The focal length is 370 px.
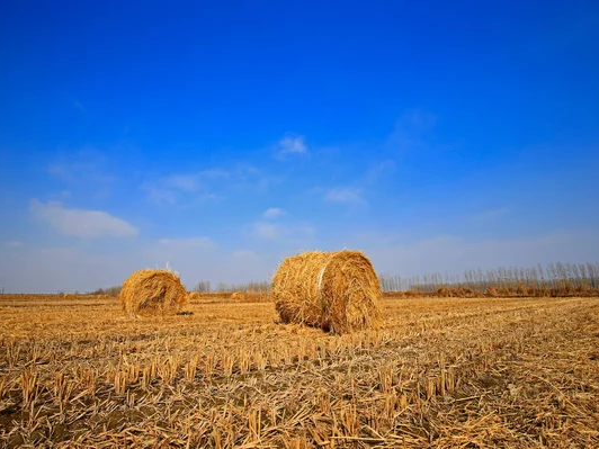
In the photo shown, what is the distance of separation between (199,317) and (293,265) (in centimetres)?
481

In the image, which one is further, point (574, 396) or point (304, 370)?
point (304, 370)

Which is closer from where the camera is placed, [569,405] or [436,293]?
[569,405]

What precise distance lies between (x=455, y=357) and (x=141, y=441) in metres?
4.53

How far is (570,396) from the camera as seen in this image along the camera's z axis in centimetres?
384

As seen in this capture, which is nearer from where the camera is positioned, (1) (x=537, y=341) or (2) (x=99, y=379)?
(2) (x=99, y=379)

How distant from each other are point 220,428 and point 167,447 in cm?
45

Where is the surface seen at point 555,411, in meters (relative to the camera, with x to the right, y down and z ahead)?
(2.40, 1.76, 3.46)

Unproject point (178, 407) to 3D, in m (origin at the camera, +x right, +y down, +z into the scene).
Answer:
(-1.18, 1.80, 3.60)

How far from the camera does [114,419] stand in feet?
10.9

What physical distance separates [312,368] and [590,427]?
296 cm

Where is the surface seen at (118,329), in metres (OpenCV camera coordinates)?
(-4.84, 2.82, 9.85)

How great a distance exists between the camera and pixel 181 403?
3.73m

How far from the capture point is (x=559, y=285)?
48.9 metres

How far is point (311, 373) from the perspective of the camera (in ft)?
15.9

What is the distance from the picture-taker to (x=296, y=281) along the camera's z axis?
10.1 m

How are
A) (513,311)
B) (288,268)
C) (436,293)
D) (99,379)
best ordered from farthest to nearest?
(436,293), (513,311), (288,268), (99,379)

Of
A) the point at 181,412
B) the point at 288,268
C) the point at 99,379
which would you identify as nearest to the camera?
the point at 181,412

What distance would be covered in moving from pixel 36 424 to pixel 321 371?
3.09 metres

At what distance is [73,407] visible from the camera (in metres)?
3.54

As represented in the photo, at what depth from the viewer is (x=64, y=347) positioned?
22.7 ft

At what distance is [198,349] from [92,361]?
63.1 inches

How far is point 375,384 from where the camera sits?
430 centimetres
